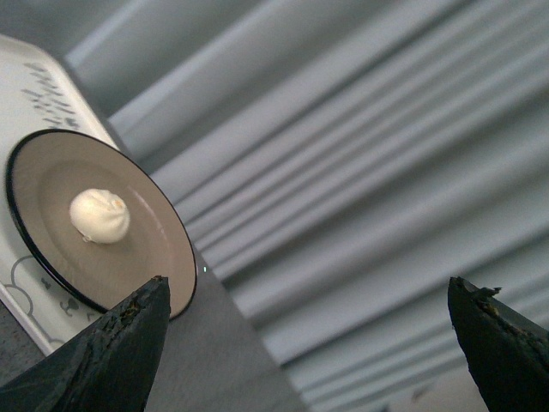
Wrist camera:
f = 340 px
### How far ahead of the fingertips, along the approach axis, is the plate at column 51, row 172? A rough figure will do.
approx. 215 millimetres

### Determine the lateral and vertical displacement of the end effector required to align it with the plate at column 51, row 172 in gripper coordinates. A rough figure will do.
left by 217 millimetres; down by 58 millimetres

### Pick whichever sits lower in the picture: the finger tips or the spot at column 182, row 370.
the spot at column 182, row 370

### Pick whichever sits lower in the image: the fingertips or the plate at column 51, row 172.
the fingertips

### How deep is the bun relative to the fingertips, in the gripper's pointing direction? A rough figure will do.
approx. 196 millimetres

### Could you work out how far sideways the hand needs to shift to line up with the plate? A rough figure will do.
left by 217 millimetres

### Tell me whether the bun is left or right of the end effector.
left

